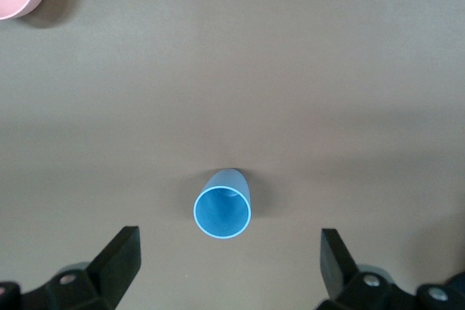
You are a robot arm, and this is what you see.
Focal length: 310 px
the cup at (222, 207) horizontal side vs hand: left
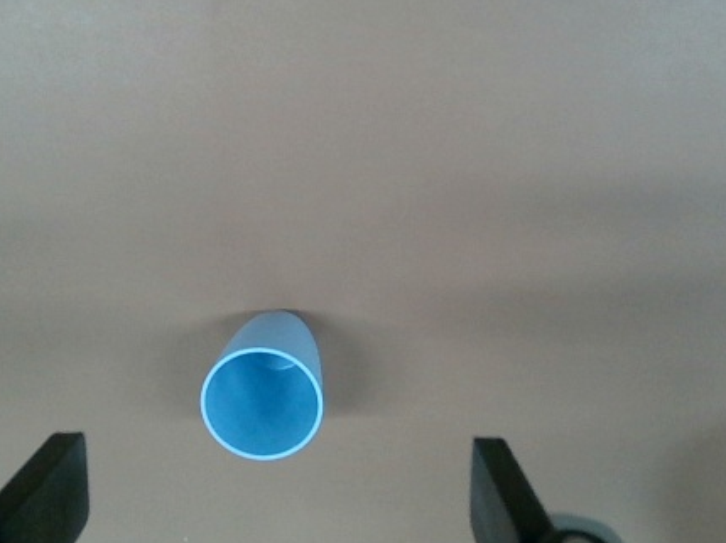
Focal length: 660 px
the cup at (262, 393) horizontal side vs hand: left
